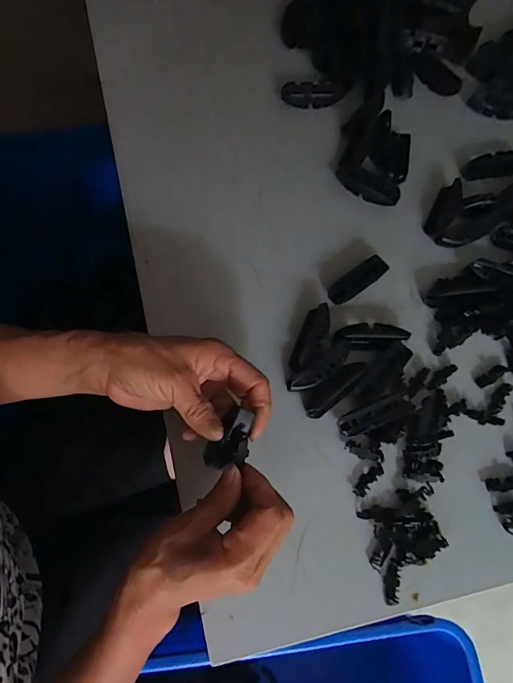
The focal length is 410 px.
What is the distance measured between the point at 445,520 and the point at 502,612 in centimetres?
75.0

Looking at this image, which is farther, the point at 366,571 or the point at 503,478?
the point at 503,478

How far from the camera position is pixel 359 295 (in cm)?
42.9

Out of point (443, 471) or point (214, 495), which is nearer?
point (214, 495)

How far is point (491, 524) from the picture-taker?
1.173ft

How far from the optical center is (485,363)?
42.2 cm

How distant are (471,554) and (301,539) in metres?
0.15

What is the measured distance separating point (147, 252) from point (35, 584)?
341mm

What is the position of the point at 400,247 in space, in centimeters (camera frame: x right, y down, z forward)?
(15.0, -9.6, 46.4)

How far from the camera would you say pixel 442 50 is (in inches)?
22.52

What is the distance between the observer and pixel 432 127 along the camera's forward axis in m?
0.54

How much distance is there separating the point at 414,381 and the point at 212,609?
0.27 meters

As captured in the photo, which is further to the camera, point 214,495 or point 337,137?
point 337,137

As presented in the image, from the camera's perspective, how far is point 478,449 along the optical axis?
0.38 m

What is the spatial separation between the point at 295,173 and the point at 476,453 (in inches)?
13.55

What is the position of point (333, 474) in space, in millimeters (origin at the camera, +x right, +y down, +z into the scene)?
(67, 120, 359)

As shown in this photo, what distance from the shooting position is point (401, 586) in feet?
1.07

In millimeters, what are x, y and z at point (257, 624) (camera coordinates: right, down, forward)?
(1, 224, 300)

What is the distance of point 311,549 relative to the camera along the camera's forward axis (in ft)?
1.08

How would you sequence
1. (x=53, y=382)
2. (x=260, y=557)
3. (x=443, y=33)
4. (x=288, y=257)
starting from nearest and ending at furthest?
(x=260, y=557) < (x=53, y=382) < (x=288, y=257) < (x=443, y=33)

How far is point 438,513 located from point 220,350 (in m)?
0.24

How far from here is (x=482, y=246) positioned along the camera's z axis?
0.47 meters

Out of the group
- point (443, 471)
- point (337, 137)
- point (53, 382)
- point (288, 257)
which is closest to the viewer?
point (53, 382)
